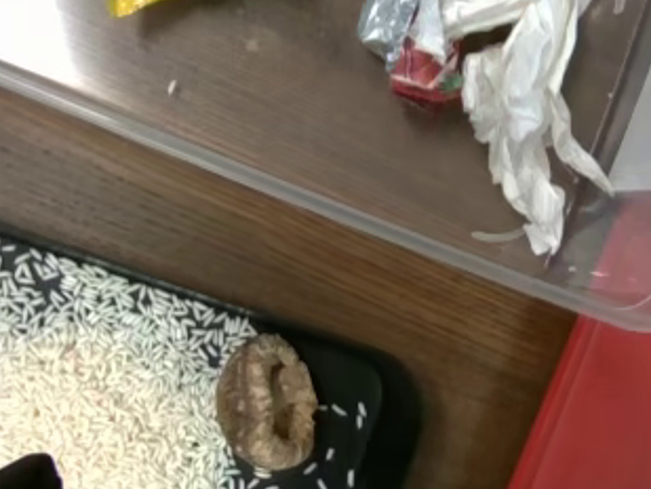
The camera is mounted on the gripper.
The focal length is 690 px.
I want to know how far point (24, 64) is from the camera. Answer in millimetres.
About 284 millimetres.
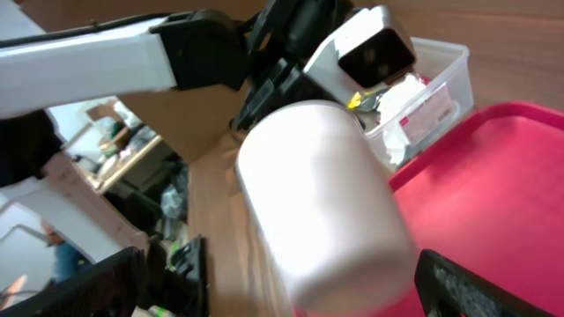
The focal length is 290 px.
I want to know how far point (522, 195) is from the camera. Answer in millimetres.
About 312 millimetres.
